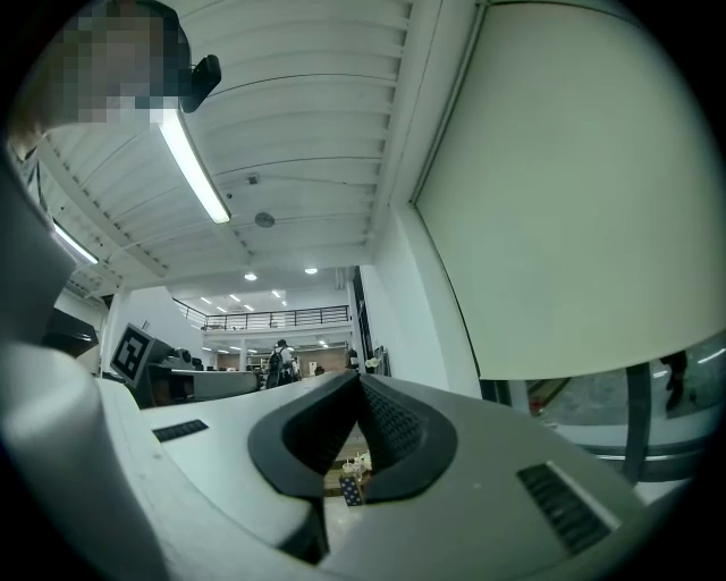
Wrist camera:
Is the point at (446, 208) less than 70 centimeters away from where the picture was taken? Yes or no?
no

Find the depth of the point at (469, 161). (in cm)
about 70.3 centimeters

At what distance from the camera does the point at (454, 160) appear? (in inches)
about 31.8 inches

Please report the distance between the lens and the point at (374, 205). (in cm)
about 163.4 centimeters

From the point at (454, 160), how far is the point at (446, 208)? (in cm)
about 30.5 centimeters

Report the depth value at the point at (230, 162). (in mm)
about 1000 millimeters

